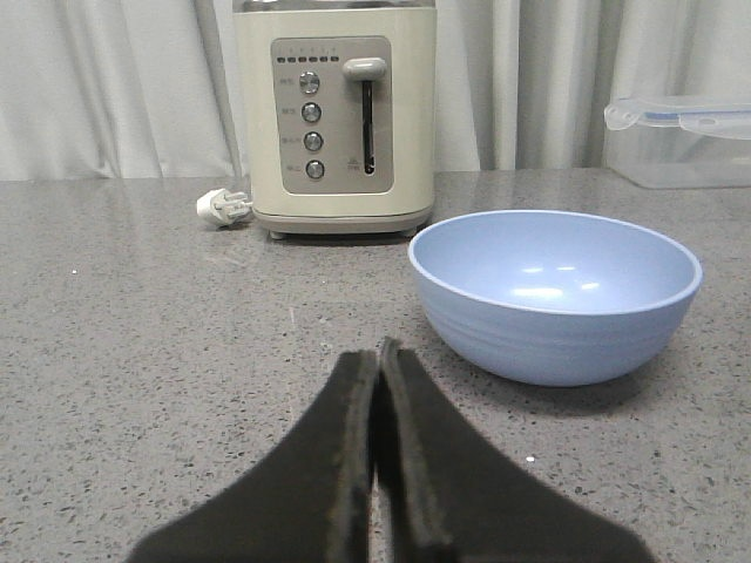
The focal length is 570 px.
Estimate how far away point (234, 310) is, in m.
0.354
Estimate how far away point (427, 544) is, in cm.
6.1
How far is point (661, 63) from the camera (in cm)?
66.6
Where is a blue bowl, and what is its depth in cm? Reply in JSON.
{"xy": [548, 298], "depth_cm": 32.9}
